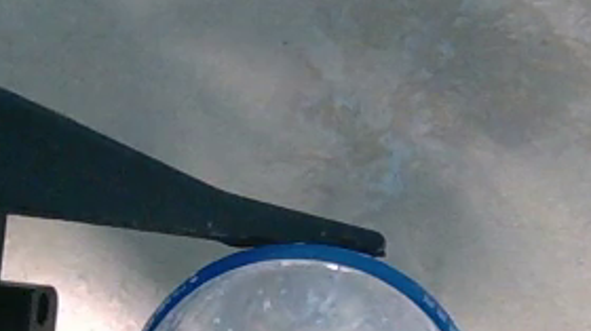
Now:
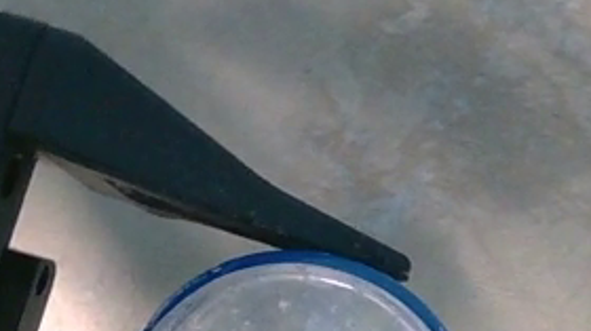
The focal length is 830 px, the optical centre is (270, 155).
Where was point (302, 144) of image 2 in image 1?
[293, 118]
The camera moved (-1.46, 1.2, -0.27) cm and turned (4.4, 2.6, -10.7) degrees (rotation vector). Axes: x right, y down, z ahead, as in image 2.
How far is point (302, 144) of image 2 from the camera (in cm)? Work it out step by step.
Same point in image 1: (293, 118)
Lens distortion: small
Without the rotation = (293, 118) rotated by (-4.4, -2.6, 10.7) degrees = (256, 183)
Disparity in x = 256 - 302 = -46 px
Pixels from centre = 256 - 270 = -14 px
Depth = (focal length * move right - pixels from centre * move ahead) / disparity = (830 * (-1.46) - (-14) * (-0.27)) / (-46) = (-1211.8 - 3.78) / (-46) = -1215.58 / (-46) = 26.4 cm
